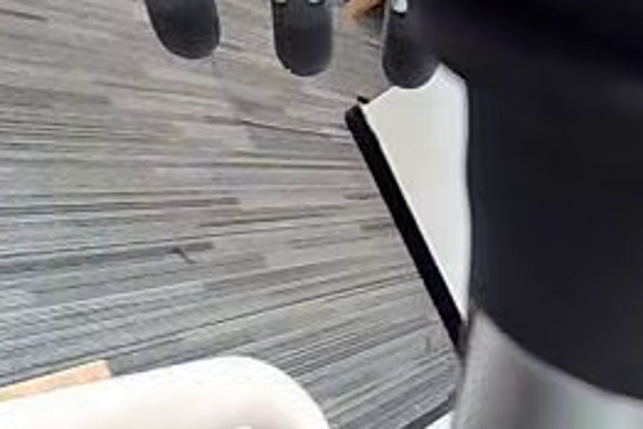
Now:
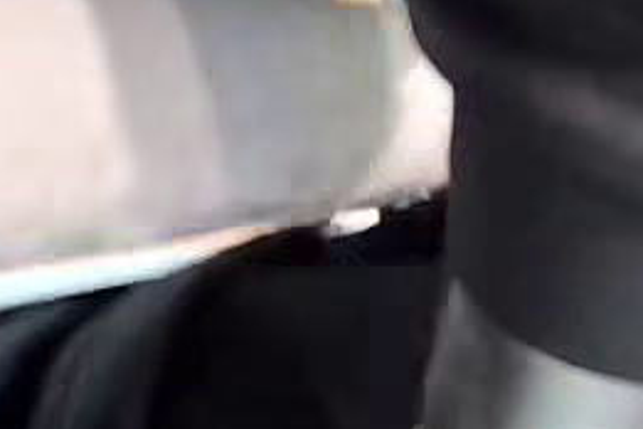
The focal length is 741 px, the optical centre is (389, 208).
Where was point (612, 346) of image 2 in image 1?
on the gripper
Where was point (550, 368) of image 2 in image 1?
on the gripper
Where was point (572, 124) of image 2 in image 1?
on the gripper
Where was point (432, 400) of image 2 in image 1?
on the gripper
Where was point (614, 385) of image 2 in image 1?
on the gripper
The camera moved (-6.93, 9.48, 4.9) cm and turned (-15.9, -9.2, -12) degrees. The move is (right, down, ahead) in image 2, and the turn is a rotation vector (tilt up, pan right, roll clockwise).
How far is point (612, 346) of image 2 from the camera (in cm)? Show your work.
Same point in image 1: it moves with the camera, so can't triangulate
Depth by eye ≈ 6.0 cm
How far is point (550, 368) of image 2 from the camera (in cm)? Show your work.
Same point in image 1: it moves with the camera, so can't triangulate
Depth by eye ≈ 6.3 cm
